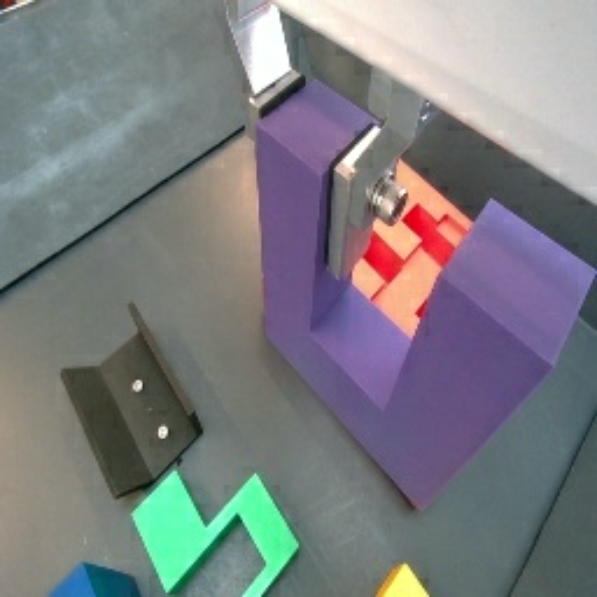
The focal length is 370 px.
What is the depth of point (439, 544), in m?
0.340
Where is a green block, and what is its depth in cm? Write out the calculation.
Pixel: (176, 535)
Edge pixels: (140, 531), (294, 536)
Size in pixels = sqrt((294 - 140)**2 + (536 - 531)**2) = 154 px
Actual size ~ 13.3 cm
Depth = focal length * actual size / size in pixels = 370 * 13.3 / 154 = 32.0 cm
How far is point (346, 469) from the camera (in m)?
0.366
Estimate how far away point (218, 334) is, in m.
0.427
